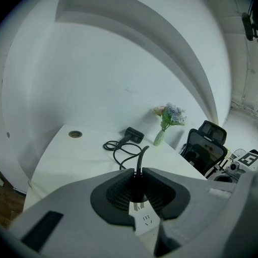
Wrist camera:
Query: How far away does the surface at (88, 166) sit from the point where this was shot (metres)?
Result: About 0.237m
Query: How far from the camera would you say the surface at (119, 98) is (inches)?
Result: About 17.6in
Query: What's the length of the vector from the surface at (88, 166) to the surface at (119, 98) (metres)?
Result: About 0.389m
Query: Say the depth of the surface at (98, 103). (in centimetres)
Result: About 42.2cm
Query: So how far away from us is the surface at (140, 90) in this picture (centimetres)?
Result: About 46.3cm
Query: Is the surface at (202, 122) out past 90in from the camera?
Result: No
